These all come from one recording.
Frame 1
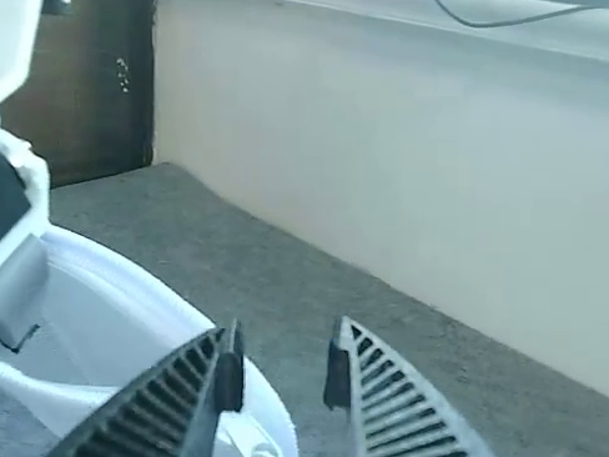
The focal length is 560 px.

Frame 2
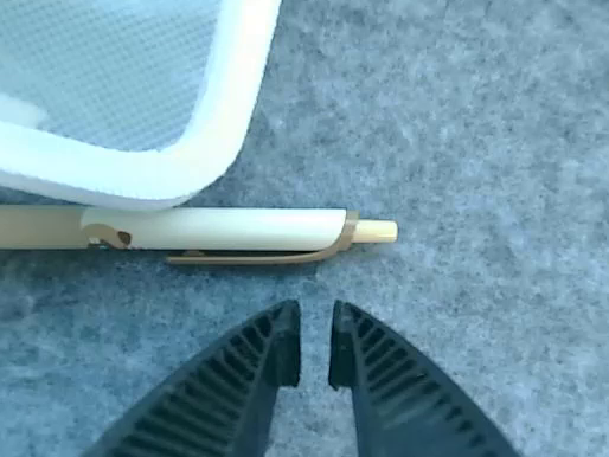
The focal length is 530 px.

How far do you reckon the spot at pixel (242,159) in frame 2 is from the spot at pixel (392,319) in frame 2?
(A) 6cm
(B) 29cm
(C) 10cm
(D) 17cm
A
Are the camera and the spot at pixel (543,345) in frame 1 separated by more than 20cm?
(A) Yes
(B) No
A
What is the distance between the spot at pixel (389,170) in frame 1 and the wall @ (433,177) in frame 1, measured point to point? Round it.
4cm
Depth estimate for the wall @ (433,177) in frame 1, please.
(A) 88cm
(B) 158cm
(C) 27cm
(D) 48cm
D
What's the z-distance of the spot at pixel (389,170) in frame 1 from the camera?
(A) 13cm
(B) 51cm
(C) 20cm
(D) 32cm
B
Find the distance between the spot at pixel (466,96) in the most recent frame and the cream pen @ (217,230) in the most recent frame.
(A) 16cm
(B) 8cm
B
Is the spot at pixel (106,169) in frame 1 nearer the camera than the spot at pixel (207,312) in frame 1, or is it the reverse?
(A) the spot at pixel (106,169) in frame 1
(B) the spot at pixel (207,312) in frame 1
B
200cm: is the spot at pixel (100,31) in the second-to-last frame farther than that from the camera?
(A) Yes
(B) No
B
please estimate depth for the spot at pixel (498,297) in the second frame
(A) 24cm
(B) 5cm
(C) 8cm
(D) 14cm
D
